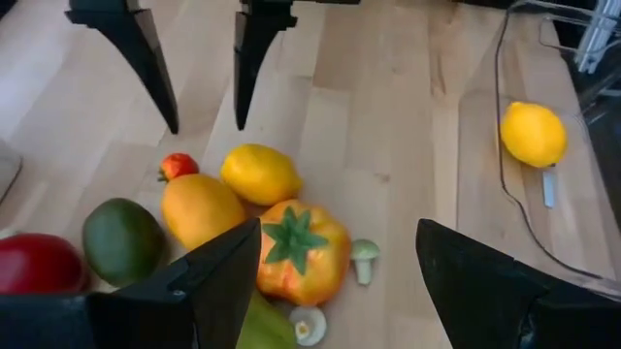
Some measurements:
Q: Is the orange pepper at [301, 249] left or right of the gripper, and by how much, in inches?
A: Left: 0.7 in
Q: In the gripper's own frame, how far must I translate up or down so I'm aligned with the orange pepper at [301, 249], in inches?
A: Down: 2.6 in
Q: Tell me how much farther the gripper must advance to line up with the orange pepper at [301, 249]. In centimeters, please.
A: 9.1 cm
